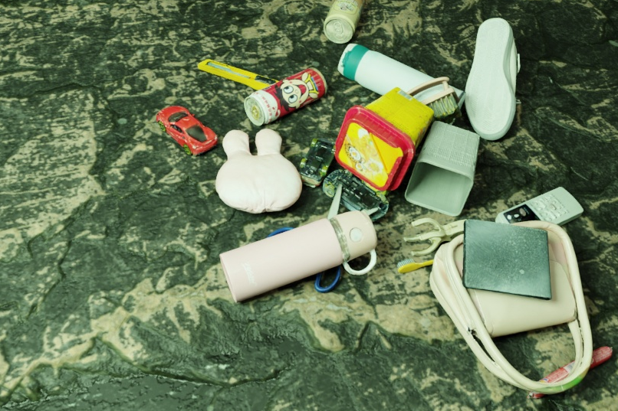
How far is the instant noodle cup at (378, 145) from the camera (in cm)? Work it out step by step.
Edge pixels: (403, 90), (358, 178)
Physical span ≈ 14.5 cm
Span in the image = √((403 − 358)² + (178 − 90)²) = 99 px
Focal length ≈ 700 px
Distance from the camera = focal length × physical span / span in the image = 700 × 14.5 / 99 = 102.5 cm
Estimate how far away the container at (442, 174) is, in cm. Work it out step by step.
Edge pixels: (459, 127), (430, 209)
Physical span ≈ 13.5 cm
Span in the image = √((459 − 430)² + (209 − 127)²) = 87 px
Distance from the camera = focal length × physical span / span in the image = 700 × 13.5 / 87 = 108.6 cm
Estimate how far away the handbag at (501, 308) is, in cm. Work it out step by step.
Edge pixels: (530, 221), (530, 392)
Physical span ≈ 22.9 cm
Span in the image = 392 − 221 = 171 px
Distance from the camera = focal length × physical span / span in the image = 700 × 22.9 / 171 = 93.7 cm
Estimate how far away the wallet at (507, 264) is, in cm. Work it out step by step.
Edge pixels: (463, 259), (549, 259)
Physical span ≈ 11.3 cm
Span in the image = 549 − 463 = 86 px
Distance from the camera = focal length × physical span / span in the image = 700 × 11.3 / 86 = 92.0 cm
